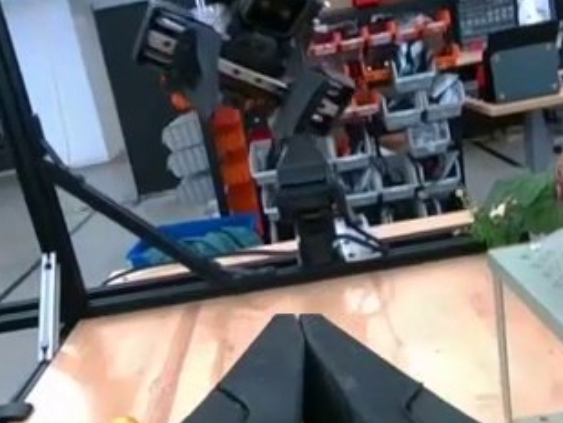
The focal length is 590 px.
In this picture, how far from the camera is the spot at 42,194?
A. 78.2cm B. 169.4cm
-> A.
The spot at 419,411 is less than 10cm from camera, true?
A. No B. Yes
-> B.
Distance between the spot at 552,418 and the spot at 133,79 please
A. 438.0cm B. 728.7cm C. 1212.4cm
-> A.
